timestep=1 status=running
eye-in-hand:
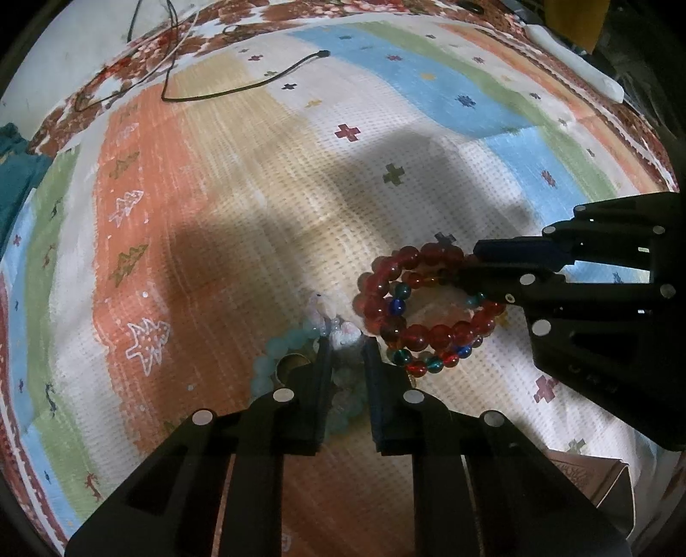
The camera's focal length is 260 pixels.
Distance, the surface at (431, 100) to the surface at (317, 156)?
Roughly 5.4 in.
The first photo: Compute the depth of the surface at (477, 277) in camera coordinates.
4.7 in.
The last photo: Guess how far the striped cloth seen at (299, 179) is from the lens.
It's about 6.3 in away.
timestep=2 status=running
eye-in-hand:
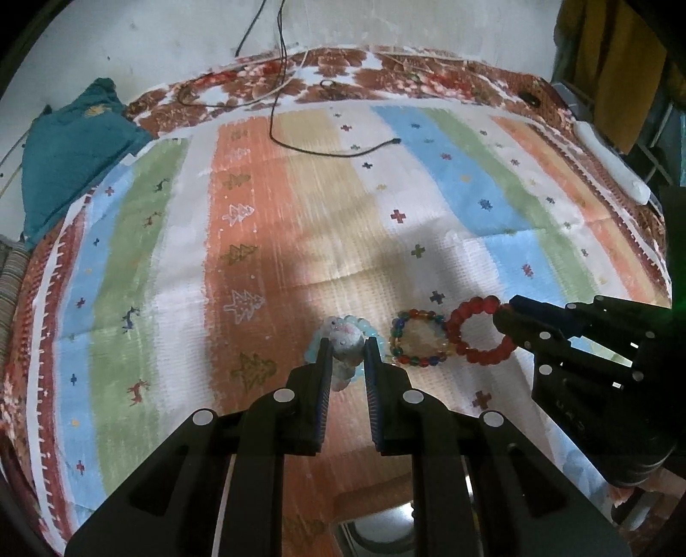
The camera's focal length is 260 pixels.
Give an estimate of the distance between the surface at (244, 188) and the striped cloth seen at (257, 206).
I'd say 1.8 in.
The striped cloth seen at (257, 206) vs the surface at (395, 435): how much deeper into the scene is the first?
Looks like 9.6 in.
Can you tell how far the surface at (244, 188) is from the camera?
It's about 12.7 in away.
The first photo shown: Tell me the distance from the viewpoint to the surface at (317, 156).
The camera is 6.6 in from the surface at (317, 156).
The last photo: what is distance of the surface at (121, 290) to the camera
9.2 in.
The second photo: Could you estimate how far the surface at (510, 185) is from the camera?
The depth is 14.4 in.
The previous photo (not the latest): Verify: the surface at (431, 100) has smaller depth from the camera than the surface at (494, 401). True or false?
False.
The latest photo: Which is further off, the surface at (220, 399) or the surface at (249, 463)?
The surface at (220, 399), by depth.
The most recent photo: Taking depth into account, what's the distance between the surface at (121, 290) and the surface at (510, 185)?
I'd say 23.6 in.
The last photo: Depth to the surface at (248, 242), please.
The camera is 11.0 in from the surface at (248, 242).
